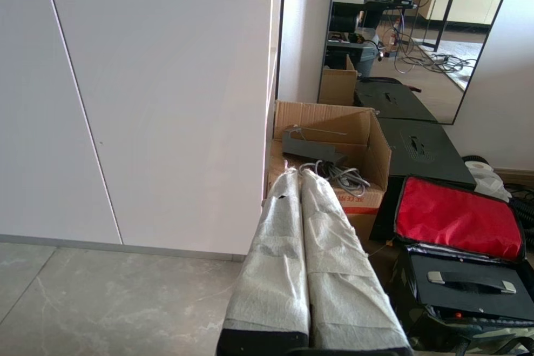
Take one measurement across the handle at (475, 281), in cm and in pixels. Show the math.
Actual span ≈ 19.5 cm
Edge pixels: (427, 276), (514, 286)
Span in the image = √((514 − 427)² + (286 − 276)²) = 88 px
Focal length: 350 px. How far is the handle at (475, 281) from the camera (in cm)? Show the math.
Distance = focal length × actual span / span in the image = 350 × 19.5 / 88 = 77.6 cm
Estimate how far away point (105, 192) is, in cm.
79.0
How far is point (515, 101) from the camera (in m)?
1.198
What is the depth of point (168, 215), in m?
0.821
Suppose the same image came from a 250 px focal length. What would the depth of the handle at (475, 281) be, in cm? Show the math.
Distance = focal length × actual span / span in the image = 250 × 19.5 / 88 = 55.4 cm
